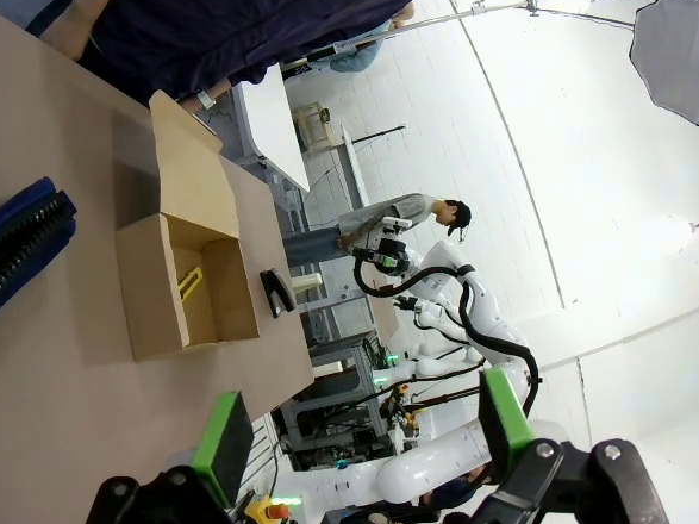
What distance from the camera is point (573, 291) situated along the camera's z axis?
380.5 cm

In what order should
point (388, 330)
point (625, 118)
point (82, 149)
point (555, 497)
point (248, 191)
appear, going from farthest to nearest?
point (625, 118)
point (388, 330)
point (248, 191)
point (82, 149)
point (555, 497)

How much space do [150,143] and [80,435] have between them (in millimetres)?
497

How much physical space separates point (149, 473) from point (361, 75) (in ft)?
15.519

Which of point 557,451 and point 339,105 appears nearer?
point 557,451

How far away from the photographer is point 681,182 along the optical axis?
3477 mm

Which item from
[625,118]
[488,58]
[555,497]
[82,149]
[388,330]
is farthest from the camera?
[488,58]

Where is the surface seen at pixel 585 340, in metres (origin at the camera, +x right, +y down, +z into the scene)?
(2.302, 0.759, 3.743)

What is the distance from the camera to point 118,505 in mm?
81

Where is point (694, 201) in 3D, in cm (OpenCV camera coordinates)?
(356.3, -63.4, 341.9)

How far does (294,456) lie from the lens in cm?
284.3

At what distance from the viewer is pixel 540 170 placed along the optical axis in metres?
3.972

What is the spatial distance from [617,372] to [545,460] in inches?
177.45

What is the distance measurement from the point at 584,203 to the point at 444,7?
2562mm

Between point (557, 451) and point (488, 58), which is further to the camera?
point (488, 58)

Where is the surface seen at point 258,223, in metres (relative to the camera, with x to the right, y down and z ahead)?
(-0.237, -0.101, 1.110)

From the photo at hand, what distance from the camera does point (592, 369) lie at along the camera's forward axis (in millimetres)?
3700

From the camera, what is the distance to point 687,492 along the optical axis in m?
2.346

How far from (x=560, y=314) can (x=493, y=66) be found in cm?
270.5

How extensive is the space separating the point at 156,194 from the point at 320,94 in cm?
438.6

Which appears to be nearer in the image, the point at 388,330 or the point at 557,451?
the point at 557,451

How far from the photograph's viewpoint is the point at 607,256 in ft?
12.198

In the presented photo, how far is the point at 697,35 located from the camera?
1109 mm
